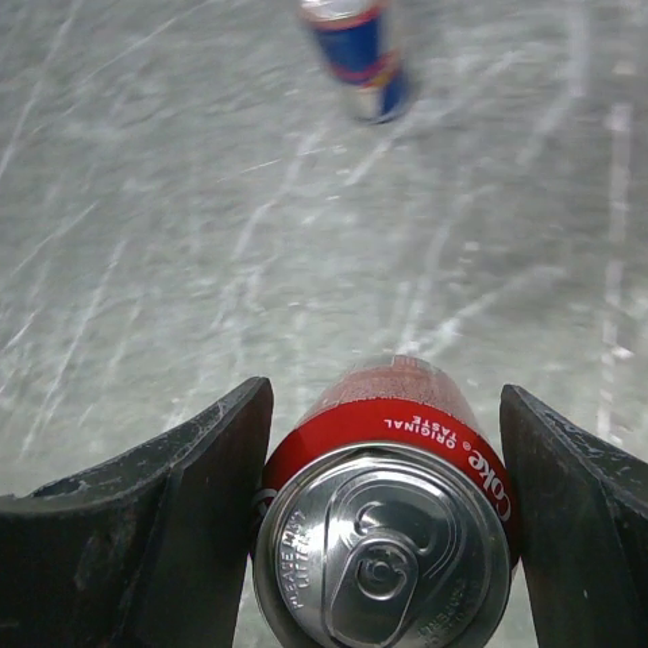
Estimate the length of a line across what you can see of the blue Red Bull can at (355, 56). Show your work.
Physical span ~ 4.0 cm
Edge pixels: (325, 66), (391, 45)
Apparent span = sqrt((391 - 325)**2 + (66 - 45)**2) = 69 px
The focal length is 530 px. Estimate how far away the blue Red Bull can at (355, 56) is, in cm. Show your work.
Depth = focal length * physical span / apparent span = 530 * 4.0 / 69 = 30.7 cm
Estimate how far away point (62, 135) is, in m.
0.422
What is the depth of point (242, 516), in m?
0.115
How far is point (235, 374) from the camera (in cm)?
40.0
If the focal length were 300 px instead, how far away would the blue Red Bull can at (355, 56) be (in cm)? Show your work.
Depth = focal length * physical span / apparent span = 300 * 4.0 / 69 = 17.4 cm
